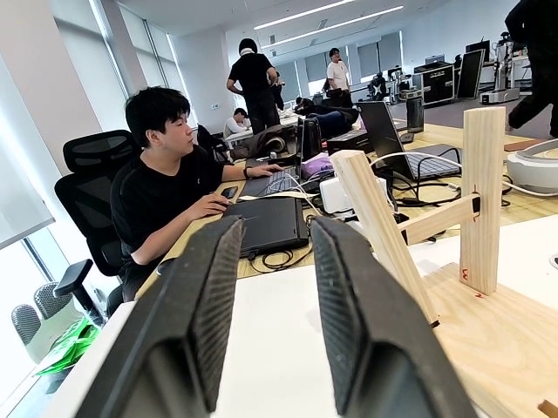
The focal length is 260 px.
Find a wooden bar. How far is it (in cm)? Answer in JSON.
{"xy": [485, 122], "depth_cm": 26.4}
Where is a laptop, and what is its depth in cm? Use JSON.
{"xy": [384, 138], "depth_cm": 83.7}
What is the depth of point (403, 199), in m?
0.66
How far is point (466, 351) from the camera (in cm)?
26.0
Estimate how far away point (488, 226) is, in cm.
29.4
